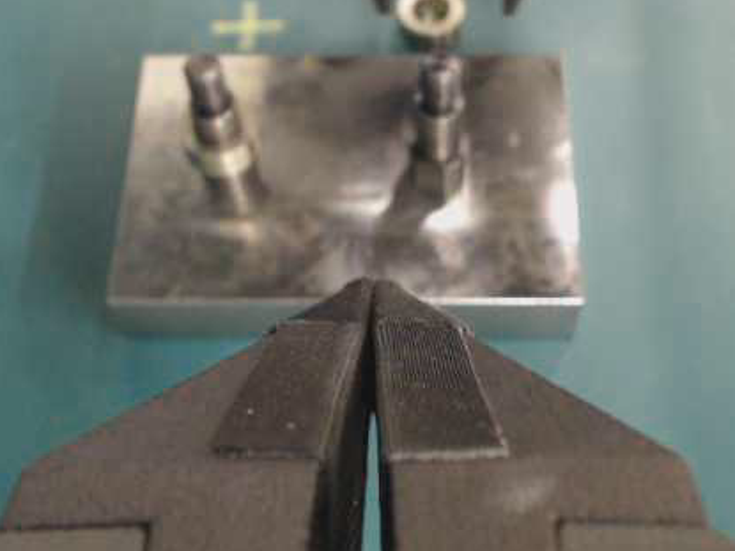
Question: What's the distance from my viewpoint to the base plate at (349, 213)?
Answer: 0.375 m.

Question: What's the distance from my viewpoint to pixel (495, 89)?
Answer: 0.397 m.

Question: What's the distance from my viewpoint to pixel (615, 332)?
Answer: 0.374 m.

Question: What's the distance from my viewpoint to pixel (539, 307)?
Answer: 0.355 m.

Question: What's the distance from my viewpoint to pixel (326, 220)?
Answer: 0.374 m.

Question: What's the distance from my viewpoint to pixel (471, 7)?
Answer: 0.446 m.

